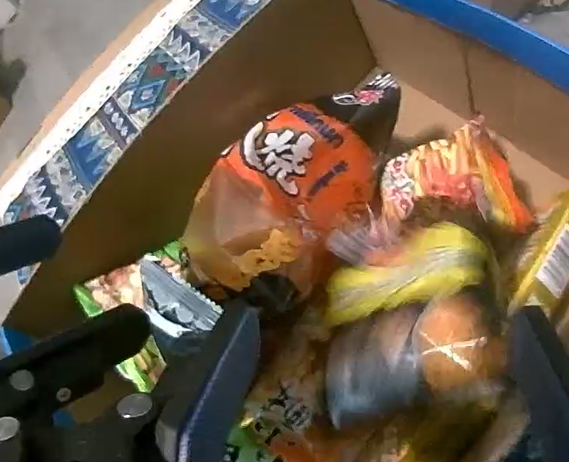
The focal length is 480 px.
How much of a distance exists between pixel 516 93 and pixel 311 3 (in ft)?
0.437

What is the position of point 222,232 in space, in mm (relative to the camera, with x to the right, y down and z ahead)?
(-28, 1, 212)

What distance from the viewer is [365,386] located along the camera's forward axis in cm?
17.4

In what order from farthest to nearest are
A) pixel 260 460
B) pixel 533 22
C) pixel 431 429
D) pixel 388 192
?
pixel 533 22, pixel 388 192, pixel 260 460, pixel 431 429

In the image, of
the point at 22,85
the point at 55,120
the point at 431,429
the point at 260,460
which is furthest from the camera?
the point at 22,85

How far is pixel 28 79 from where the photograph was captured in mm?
1328

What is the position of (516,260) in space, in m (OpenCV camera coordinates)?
(0.112, 0.016, 0.213)

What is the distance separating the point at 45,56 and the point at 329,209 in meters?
1.464

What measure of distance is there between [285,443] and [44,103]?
131.8cm

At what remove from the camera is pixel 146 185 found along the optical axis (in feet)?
0.893

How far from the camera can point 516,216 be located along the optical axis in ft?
0.722

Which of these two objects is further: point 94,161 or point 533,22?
point 533,22

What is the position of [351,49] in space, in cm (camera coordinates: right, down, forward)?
(4.3, -12.4, 31.0)

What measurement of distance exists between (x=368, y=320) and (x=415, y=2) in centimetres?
16.4

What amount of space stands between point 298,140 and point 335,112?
0.087ft

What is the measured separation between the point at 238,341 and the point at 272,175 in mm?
143

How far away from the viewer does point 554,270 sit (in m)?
0.198

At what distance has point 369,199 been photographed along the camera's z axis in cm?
26.2

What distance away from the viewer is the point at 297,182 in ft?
0.799

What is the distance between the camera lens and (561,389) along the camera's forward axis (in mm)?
69

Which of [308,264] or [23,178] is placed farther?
[23,178]

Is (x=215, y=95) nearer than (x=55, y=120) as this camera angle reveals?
Yes

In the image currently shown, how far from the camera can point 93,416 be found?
0.841 ft
